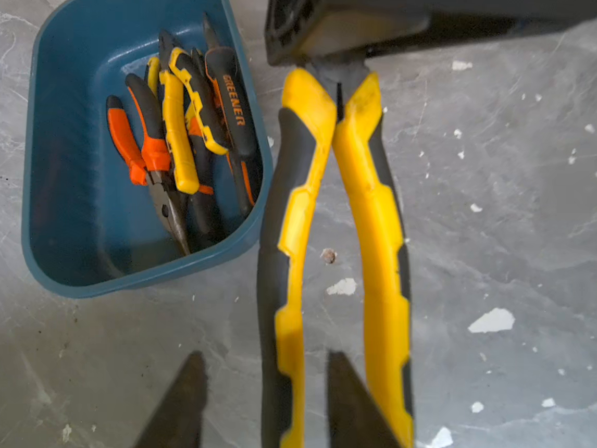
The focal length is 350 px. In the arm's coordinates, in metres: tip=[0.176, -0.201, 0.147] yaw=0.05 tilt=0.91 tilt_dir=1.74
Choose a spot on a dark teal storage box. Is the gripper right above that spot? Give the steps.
Dark teal storage box: at (98, 246)
Spot straight below the gripper: (260, 370)
Gap right in the image: about -0.150 m
Gap up in the image: about 0.072 m
Image right, in the arm's axes = (cos(yaw), sin(yaw)) = (cos(0.05), sin(0.05)) = (0.999, 0.050)
Image up, in the arm's axes = (-sin(yaw), cos(yaw)) = (-0.050, 0.999)
Move = gap right * image right + gap up * image up = -0.150 * (0.999, 0.050) + 0.072 * (-0.050, 0.999) = (-0.153, 0.064) m
Goal = tip + move = (0.176, -0.201) + (-0.153, 0.064) = (0.023, -0.137) m
Length of the move = sqrt((-0.153)^2 + 0.064^2) = 0.166 m
Lined up (within 0.02 m)? 0.166 >= 0.02, so no
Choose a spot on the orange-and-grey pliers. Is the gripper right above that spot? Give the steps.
Orange-and-grey pliers: at (147, 160)
Spot straight below the gripper: (260, 370)
Gap right in the image: about -0.105 m
Gap up in the image: about 0.126 m
Image right, in the arm's axes = (cos(yaw), sin(yaw)) = (cos(0.05), sin(0.05)) = (0.999, 0.050)
Image up, in the arm's axes = (-sin(yaw), cos(yaw)) = (-0.050, 0.999)
Move = gap right * image right + gap up * image up = -0.105 * (0.999, 0.050) + 0.126 * (-0.050, 0.999) = (-0.111, 0.121) m
Goal = tip + move = (0.176, -0.201) + (-0.111, 0.121) = (0.065, -0.080) m
Length of the move = sqrt((-0.111)^2 + 0.121^2) = 0.164 m
Lined up (within 0.02 m)? 0.164 >= 0.02, so no
